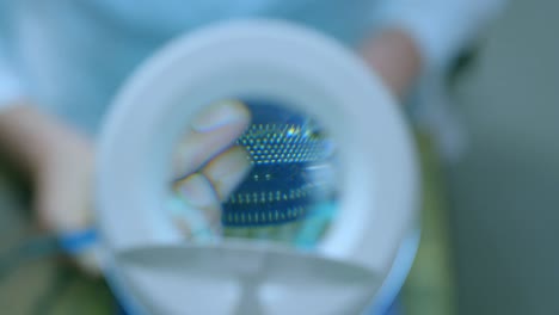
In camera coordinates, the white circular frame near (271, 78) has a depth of 700 mm.
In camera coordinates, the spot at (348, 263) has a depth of 652 mm.
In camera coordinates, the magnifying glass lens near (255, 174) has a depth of 667 mm.
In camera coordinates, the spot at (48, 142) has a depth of 1042 mm.
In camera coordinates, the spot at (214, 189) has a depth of 691 mm.
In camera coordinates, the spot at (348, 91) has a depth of 691 mm.
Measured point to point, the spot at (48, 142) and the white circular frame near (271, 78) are 425 mm apart.
